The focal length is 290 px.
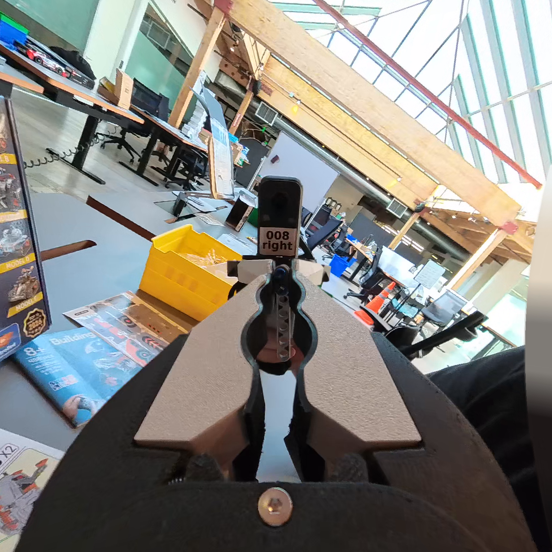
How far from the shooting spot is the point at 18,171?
0.281 metres

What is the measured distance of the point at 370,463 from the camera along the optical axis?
0.186ft

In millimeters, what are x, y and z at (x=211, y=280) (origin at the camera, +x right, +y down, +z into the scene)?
(-113, 12, 521)

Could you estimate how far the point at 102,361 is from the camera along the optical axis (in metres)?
0.356

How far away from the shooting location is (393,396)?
0.070 m

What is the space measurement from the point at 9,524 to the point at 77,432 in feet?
0.267

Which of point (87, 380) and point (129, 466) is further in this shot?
point (87, 380)

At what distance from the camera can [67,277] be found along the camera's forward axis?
46.5 cm

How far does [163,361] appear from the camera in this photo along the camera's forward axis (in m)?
0.084

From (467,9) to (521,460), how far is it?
7590 mm

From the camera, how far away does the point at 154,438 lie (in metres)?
0.063

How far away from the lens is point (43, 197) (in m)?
0.641

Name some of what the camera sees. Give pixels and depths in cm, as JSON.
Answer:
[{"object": "beam", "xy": [282, 327], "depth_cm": 14.0}, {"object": "yellow bin", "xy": [181, 280], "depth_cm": 52.6}, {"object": "grey table", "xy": [87, 287], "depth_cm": 47.0}, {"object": "small blue pin", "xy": [279, 274], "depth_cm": 14.3}, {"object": "booklet", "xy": [69, 373], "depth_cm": 31.7}]

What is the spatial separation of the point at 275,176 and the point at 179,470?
28.1 cm

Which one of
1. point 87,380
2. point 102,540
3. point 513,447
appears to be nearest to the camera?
point 102,540

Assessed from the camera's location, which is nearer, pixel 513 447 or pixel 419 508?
pixel 419 508

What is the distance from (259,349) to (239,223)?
4.371ft

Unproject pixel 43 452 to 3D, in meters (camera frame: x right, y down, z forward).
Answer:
(-0.200, 0.154, 0.243)
